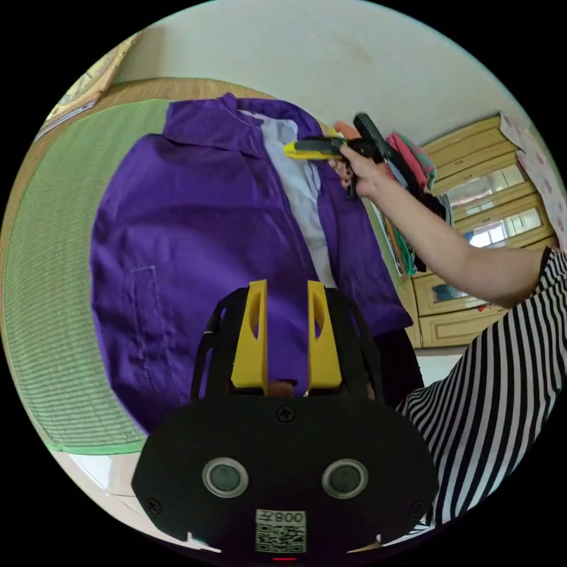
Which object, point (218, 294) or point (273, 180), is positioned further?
point (273, 180)

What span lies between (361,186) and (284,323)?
0.283 meters

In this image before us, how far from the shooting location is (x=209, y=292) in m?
0.176

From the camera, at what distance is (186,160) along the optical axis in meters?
0.181

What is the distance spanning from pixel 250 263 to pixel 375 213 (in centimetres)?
62.8

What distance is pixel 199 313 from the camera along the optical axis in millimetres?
165

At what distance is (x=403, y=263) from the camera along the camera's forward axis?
0.565 m

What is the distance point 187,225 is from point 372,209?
2.185ft

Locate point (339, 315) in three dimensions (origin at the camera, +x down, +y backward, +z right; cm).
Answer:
(1.5, -9.3, 3.1)

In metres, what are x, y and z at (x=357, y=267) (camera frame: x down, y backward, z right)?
(-0.048, -0.341, 0.154)

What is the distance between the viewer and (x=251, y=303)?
10.0 cm

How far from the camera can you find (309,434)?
41 mm

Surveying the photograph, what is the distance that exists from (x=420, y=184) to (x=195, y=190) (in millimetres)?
1186

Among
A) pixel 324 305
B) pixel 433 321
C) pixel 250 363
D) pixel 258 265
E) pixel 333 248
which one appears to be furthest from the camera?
pixel 433 321

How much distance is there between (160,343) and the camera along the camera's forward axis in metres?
0.135

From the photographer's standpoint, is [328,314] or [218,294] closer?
[328,314]

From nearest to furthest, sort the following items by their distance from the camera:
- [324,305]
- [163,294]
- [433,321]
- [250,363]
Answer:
[250,363] → [324,305] → [163,294] → [433,321]

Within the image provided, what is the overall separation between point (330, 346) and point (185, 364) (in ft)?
0.504

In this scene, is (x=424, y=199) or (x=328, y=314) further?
(x=424, y=199)

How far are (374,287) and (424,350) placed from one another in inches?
60.54

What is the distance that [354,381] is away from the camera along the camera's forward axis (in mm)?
62

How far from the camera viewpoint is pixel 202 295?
17.0 centimetres

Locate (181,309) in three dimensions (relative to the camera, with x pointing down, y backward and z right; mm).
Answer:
(21, -155, -112)
